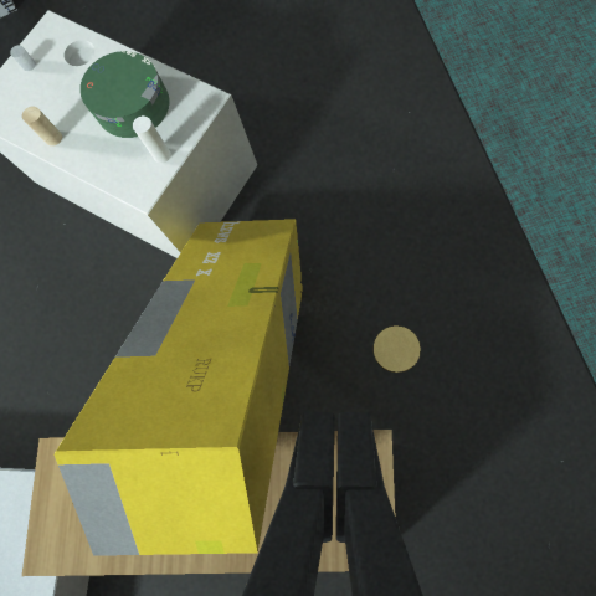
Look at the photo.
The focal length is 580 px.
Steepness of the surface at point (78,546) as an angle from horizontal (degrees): 0 deg
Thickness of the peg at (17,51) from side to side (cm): 0.6 centimeters
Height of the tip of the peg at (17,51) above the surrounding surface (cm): 0.9 centimeters
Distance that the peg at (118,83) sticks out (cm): 1.4 centimeters
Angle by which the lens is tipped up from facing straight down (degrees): 18 deg
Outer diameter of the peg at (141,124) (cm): 0.7 centimeters
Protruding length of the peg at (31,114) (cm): 1.7 centimeters
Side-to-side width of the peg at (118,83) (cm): 3.2 centimeters
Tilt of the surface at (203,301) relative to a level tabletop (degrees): 44 deg
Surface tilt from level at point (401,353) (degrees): 0 deg
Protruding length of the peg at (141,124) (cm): 2.2 centimeters
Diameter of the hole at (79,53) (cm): 1.4 centimeters
